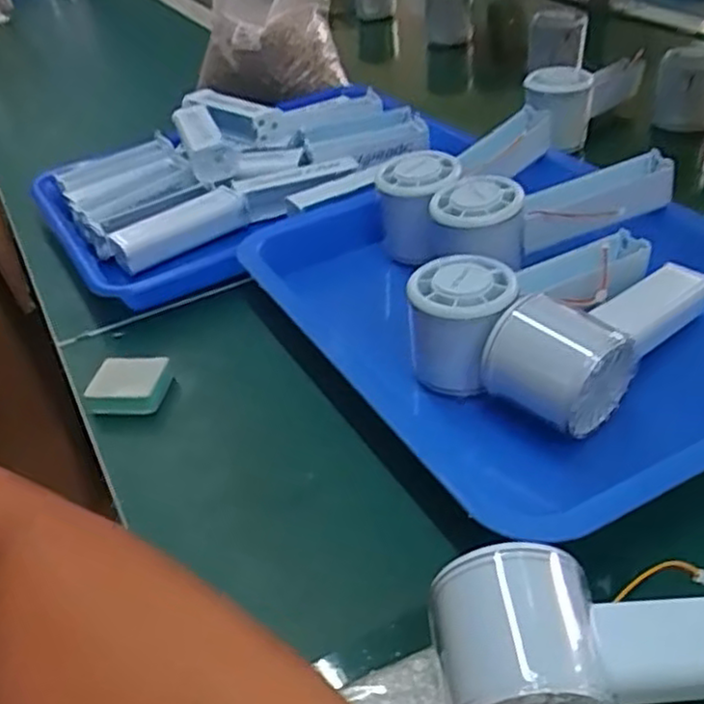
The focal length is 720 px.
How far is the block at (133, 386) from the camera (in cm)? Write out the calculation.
Opposite edges: (86, 388), (170, 386)
Actual size ≈ 5.0 cm
Apparent size = √((170 − 86)² + (388 − 386)²) = 84 px
Depth = focal length × actual size / apparent size = 720 × 5.0 / 84 = 42.9 cm
